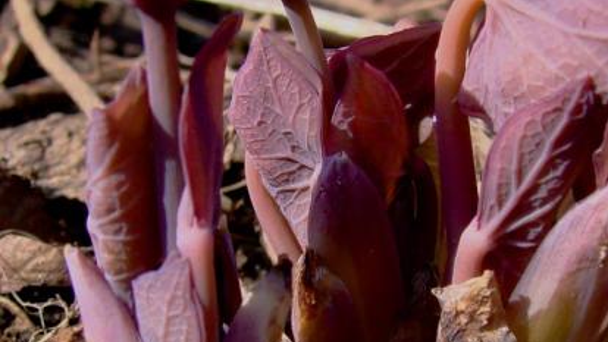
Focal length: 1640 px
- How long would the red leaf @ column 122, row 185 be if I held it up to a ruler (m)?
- 0.014 meters
